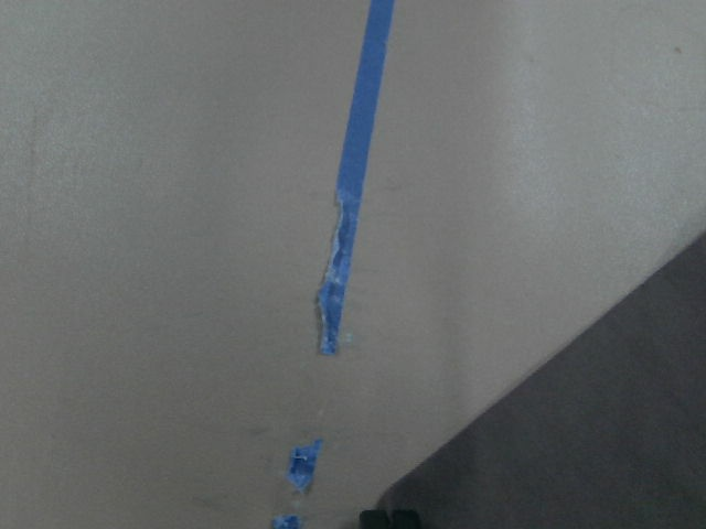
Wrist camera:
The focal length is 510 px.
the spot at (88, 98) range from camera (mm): 206
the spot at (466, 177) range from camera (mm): 191
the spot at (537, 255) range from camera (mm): 182
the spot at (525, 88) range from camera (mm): 202
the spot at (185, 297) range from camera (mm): 180
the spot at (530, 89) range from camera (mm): 202
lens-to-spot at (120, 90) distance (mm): 206
